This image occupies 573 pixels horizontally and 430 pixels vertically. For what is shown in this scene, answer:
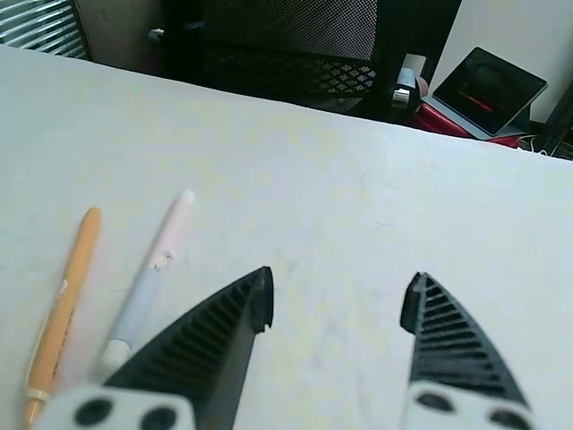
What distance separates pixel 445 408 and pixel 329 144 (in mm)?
321

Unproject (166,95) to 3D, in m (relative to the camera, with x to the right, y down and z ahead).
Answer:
(-0.127, -0.118, 0.399)

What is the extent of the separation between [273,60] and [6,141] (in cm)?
42.7

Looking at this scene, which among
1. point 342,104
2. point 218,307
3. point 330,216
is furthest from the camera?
point 342,104

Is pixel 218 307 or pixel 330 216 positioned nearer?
pixel 218 307

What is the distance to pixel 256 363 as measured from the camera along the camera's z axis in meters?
0.218

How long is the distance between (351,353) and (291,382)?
0.039 meters

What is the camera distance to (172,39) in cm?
69.1

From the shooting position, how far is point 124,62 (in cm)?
101.7

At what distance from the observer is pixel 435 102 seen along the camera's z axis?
3.305ft

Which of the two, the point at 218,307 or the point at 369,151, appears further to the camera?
the point at 369,151

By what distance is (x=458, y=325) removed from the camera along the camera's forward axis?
100 millimetres

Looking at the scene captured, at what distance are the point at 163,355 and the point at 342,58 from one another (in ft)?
2.133

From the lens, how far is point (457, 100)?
40.78 inches

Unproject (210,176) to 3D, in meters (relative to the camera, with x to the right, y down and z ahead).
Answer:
(-0.068, -0.031, 0.324)

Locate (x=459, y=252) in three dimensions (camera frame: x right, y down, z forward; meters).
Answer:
(0.122, 0.027, 0.302)

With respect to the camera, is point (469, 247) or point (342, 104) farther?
point (342, 104)

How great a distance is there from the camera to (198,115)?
382mm

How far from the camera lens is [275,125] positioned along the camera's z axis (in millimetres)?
387

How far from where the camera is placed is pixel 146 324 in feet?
0.739

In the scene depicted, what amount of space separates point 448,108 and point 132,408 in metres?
1.071

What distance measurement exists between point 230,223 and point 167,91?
0.189m

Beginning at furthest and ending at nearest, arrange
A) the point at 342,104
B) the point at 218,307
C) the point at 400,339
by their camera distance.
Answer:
the point at 342,104 → the point at 400,339 → the point at 218,307
